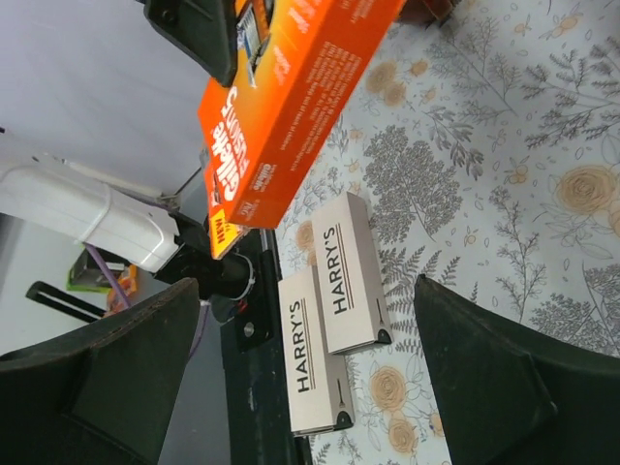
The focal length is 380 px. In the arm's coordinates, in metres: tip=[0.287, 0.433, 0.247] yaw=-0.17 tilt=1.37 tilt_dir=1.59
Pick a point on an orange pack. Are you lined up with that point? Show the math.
Orange pack: pixel (306, 50)
Where the gripper would land if lowered vertically: (506, 347)
Offset right in the image ≈ 0.039 m, after correcting for the viewing angle (in raw pixels, the point is left of the landing spot)
Offset up in the image ≈ 0.062 m
Image right, in the arm's axes = (cos(yaw), sin(yaw)) = (cos(-0.17), sin(-0.17)) = (0.986, -0.169)
Image up, in the arm's axes = (-sin(yaw), cos(yaw)) = (0.169, 0.986)
Move = offset right * image right + offset up * image up = 0.039 * (0.986, -0.169) + 0.062 * (0.169, 0.986) = (0.049, 0.055) m
Target = tip + move = (0.287, 0.433) + (0.049, 0.055) = (0.336, 0.488) m
Distance to move = sqrt(0.049^2 + 0.055^2) = 0.074 m
Lined up (within 0.02 m)? 0.074 >= 0.02, so no
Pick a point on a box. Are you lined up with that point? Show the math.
Box: pixel (350, 273)
Where the gripper would land if lowered vertically: (506, 347)
Offset right in the image ≈ -0.124 m
Offset up in the image ≈ 0.081 m
Image right, in the arm's axes = (cos(yaw), sin(yaw)) = (cos(-0.17), sin(-0.17)) = (0.986, -0.169)
Image up, in the arm's axes = (-sin(yaw), cos(yaw)) = (0.169, 0.986)
Move = offset right * image right + offset up * image up = -0.124 * (0.986, -0.169) + 0.081 * (0.169, 0.986) = (-0.109, 0.101) m
Target = tip + move = (0.287, 0.433) + (-0.109, 0.101) = (0.178, 0.534) m
Distance to move = sqrt((-0.109)^2 + 0.101^2) = 0.149 m
Lined up (within 0.02 m)? 0.149 >= 0.02, so no
